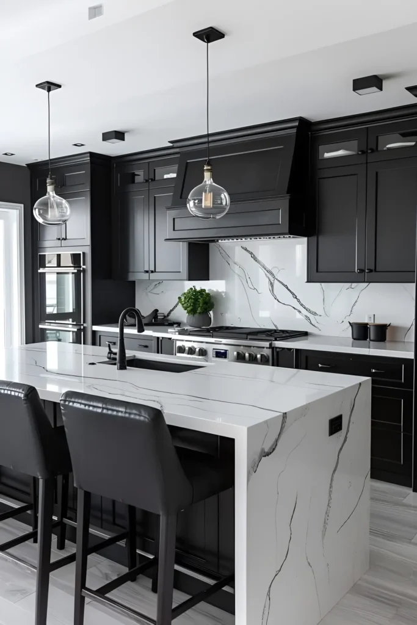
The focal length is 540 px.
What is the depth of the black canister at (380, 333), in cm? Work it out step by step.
Edge pixels: (368, 325), (390, 325)
Real size ≈ 16.5 cm
Size in the image = 390 − 368 = 22 px
Depth = focal length × real size ÷ size in the image = 540 × 16.5 ÷ 22 = 405.0 cm
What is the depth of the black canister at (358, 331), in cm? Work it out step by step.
Edge pixels: (348, 323), (368, 323)
Real size ≈ 15.2 cm
Size in the image = 368 − 348 = 20 px
Depth = focal length × real size ÷ size in the image = 540 × 15.2 ÷ 20 = 410.4 cm
